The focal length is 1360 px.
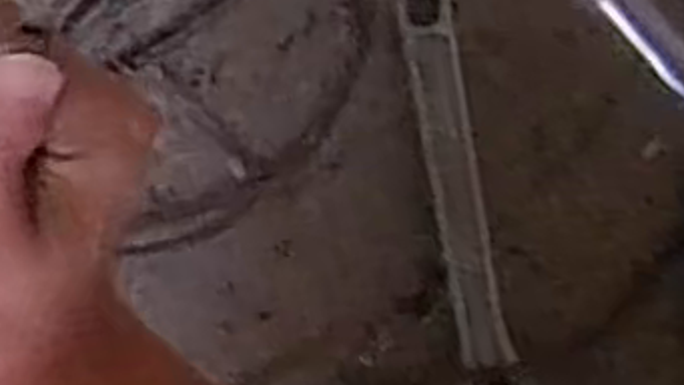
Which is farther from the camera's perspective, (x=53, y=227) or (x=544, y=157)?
(x=544, y=157)

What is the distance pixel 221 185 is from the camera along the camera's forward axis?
759 mm

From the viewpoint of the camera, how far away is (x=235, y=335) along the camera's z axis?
2.482ft

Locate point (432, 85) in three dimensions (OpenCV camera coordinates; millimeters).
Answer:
(49, -58, 746)

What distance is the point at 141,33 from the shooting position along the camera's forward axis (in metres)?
0.759

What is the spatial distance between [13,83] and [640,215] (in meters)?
0.469

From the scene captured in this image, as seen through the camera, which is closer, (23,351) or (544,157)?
(23,351)

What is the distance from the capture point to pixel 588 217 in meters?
0.720

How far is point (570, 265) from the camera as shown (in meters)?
0.722

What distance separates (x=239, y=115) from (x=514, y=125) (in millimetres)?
152

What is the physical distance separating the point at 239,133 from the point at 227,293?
0.090 meters

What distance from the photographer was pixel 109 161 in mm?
345

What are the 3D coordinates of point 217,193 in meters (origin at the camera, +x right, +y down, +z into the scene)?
(-0.069, 0.001, 0.759)

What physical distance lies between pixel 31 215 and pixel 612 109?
43.4cm

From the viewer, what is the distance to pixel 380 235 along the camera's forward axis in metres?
0.743

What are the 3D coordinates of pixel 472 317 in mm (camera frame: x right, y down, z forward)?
(70, 67, 727)

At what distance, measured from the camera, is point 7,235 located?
0.336m

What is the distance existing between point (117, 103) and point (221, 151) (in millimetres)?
419

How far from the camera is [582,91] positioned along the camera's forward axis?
0.719 m

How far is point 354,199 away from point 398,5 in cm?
10.9
